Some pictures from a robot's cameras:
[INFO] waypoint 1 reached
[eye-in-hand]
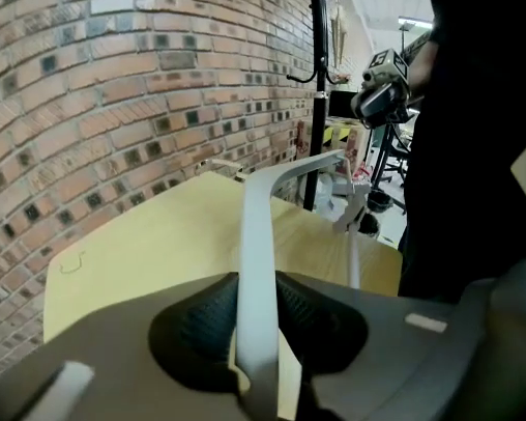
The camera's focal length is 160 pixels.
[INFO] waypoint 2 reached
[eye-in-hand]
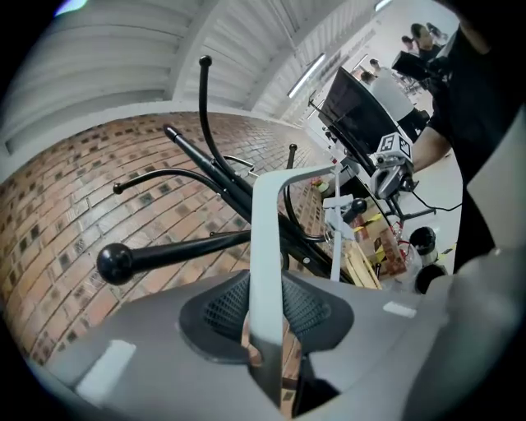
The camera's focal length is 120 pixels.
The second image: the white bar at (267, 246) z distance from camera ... 11.4 centimeters
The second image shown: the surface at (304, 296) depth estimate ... 7.4 centimeters
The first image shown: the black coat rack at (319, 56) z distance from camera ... 36.4 centimeters
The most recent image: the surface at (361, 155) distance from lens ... 98.2 centimeters
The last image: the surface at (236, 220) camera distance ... 52.2 centimeters
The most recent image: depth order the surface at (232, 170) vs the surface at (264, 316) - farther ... the surface at (232, 170)
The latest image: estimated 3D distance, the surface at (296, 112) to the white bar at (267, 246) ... 513.8 centimeters
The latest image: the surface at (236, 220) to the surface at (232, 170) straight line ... 33.8 centimeters
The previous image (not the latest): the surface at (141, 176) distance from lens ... 37.5 centimeters
